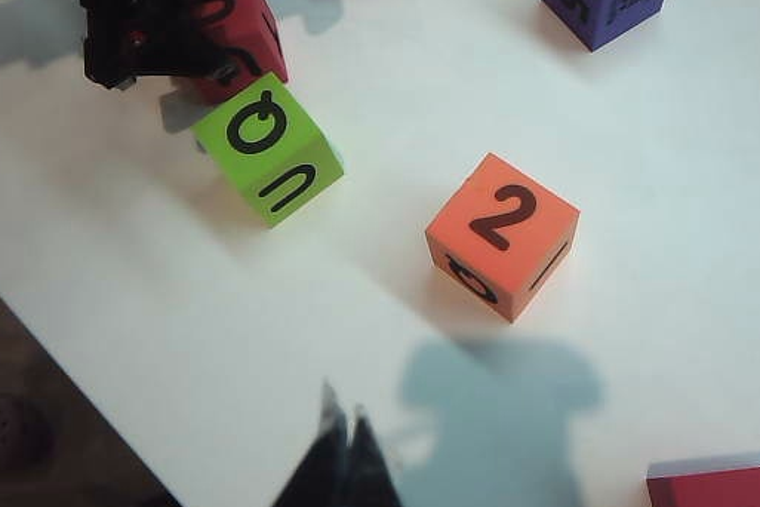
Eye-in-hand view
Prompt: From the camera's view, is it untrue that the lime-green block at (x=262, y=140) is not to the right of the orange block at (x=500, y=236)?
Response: no

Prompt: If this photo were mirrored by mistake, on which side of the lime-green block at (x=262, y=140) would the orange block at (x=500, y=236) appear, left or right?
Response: left

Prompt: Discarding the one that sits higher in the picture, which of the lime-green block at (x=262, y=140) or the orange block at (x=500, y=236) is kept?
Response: the orange block

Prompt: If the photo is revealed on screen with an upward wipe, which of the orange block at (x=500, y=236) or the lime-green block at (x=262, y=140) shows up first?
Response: the orange block

